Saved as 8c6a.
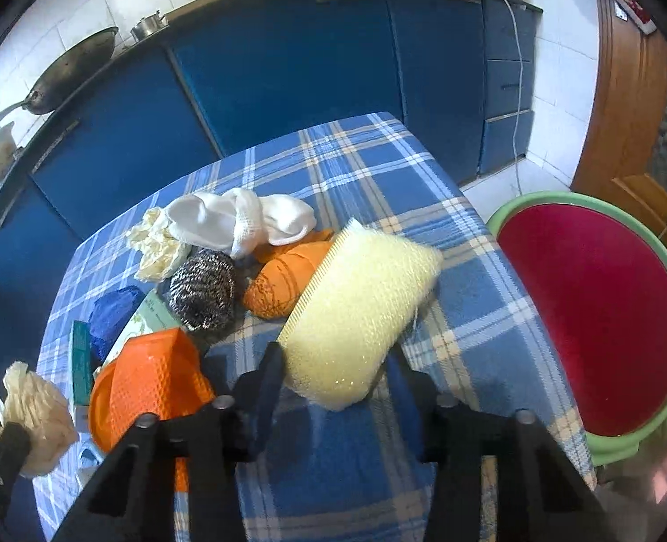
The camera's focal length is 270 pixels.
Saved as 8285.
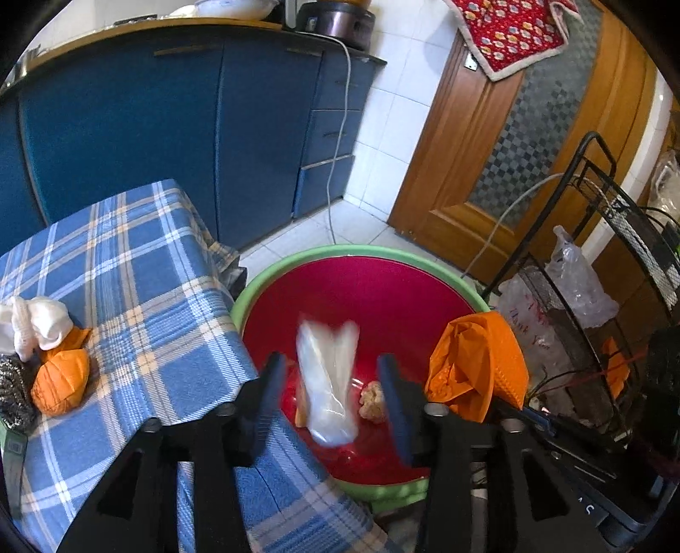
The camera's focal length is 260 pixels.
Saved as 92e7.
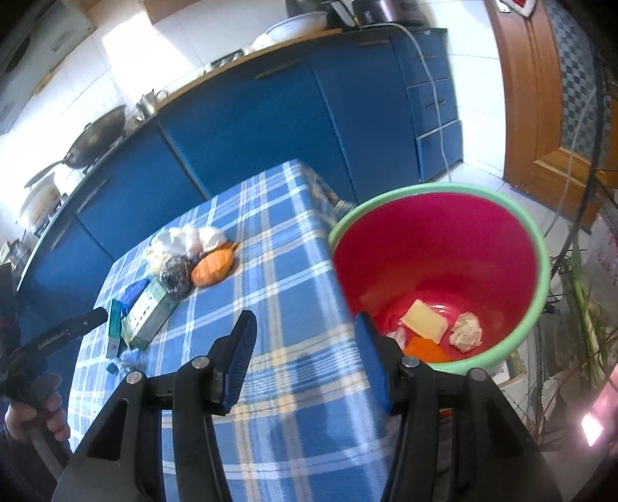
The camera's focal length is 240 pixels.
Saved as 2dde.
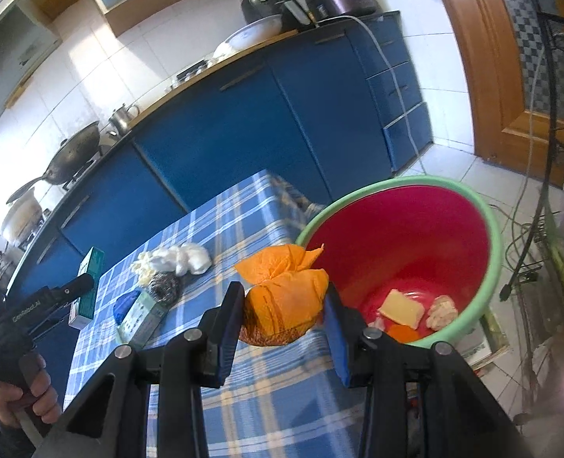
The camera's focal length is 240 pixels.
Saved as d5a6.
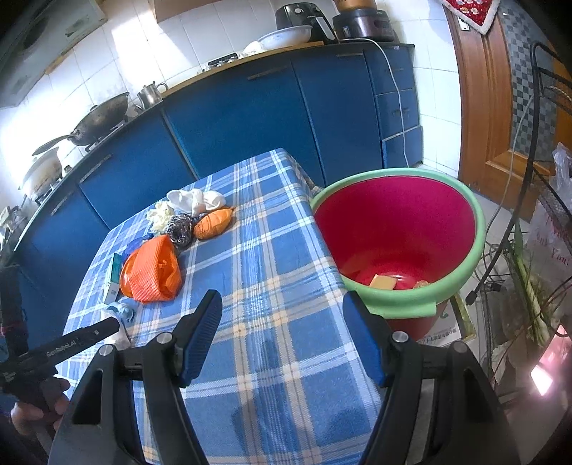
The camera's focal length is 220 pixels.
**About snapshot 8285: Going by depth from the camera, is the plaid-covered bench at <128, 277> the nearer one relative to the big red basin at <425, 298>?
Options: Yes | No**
Yes

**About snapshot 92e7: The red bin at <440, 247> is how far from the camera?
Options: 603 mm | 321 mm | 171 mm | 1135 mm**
321 mm

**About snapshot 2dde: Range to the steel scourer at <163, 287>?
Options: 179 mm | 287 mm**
287 mm

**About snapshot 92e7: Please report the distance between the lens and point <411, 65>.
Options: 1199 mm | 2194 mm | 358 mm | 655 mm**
655 mm

